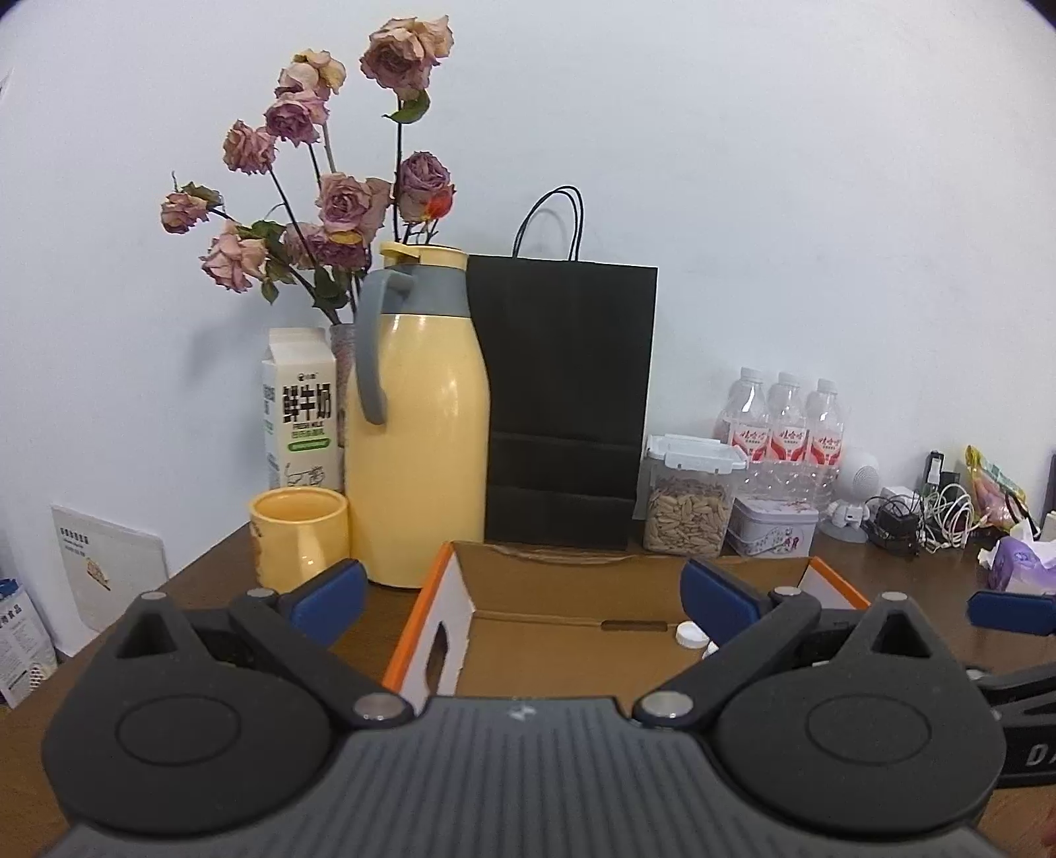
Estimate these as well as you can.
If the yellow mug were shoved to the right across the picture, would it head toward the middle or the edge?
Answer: the middle
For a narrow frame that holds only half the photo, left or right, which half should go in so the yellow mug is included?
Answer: left
